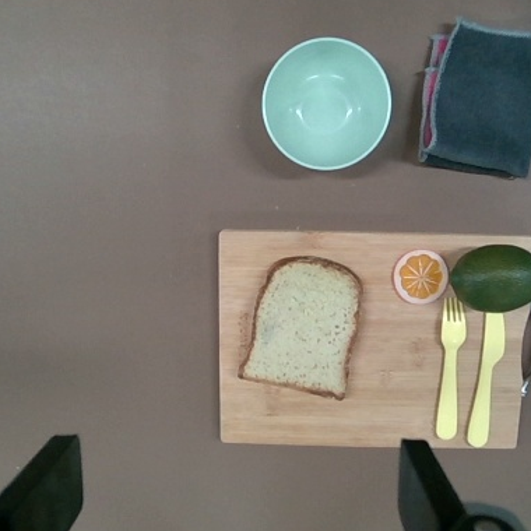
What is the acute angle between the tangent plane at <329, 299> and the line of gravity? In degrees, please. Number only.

88

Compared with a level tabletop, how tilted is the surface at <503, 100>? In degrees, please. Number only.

5

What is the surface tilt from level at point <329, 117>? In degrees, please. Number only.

6

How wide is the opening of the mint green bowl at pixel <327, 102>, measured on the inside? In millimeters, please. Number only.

110

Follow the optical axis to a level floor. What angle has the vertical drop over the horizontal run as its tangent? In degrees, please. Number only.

79

